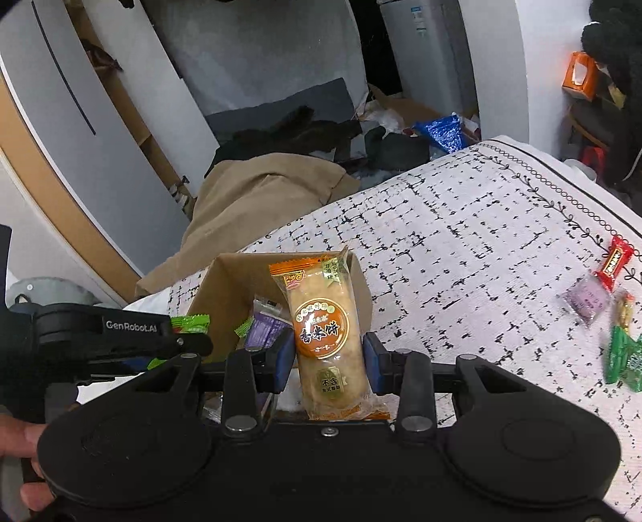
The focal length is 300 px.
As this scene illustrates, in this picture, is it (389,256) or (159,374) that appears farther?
(389,256)

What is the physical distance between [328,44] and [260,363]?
6.281 ft

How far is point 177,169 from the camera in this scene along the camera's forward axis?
5.266 ft

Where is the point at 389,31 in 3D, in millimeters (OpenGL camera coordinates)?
(308, 1177, -1152)

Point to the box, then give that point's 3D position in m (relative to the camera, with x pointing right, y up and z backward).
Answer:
(225,293), at (-0.113, -0.032, -0.317)

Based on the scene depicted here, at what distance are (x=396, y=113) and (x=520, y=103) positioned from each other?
104.3cm

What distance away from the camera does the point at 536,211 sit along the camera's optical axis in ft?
1.057

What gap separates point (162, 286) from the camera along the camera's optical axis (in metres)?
0.641

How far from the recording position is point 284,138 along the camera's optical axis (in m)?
1.401

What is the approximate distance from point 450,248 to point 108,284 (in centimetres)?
106.9

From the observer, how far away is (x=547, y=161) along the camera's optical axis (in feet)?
1.182

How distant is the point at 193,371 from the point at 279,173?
75.9 cm

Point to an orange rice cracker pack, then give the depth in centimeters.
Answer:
(325,325), 13.5 centimeters

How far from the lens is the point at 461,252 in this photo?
0.329 metres

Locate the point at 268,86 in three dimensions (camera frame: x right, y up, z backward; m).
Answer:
(-0.356, 1.062, -1.537)

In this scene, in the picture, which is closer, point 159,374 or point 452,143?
point 159,374

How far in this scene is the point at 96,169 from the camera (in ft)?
2.621

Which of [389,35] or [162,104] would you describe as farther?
[162,104]

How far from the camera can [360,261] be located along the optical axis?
37.8cm
